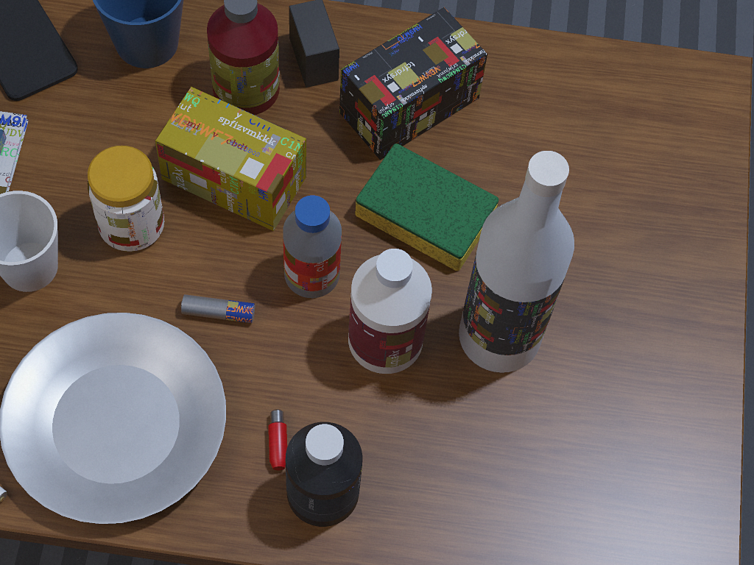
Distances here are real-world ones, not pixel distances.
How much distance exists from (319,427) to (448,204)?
29.9 centimetres

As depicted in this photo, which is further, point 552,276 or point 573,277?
point 573,277

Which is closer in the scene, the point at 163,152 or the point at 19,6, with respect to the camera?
the point at 163,152

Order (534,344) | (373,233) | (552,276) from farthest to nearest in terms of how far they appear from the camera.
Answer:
(373,233) → (534,344) → (552,276)

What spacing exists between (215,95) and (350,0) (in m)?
0.912

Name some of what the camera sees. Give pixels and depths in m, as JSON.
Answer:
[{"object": "box", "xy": [232, 158], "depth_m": 1.335}, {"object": "bottle", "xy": [311, 248], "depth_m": 1.276}]

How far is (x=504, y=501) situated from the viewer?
50.38 inches

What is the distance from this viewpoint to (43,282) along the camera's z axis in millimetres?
1340

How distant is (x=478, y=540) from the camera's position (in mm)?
1263

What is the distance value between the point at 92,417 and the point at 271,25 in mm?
394

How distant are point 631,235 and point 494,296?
0.250 meters

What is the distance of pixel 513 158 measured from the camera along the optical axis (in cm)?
143.3

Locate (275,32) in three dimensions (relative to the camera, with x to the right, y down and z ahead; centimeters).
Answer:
(-9.4, -23.3, 136.5)

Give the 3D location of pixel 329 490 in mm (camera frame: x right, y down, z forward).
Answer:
(-38, 167, 1182)

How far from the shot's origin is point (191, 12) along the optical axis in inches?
58.72

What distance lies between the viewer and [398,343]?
1.267 m

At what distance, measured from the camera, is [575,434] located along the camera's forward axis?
1.310 metres

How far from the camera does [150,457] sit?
127.9 centimetres
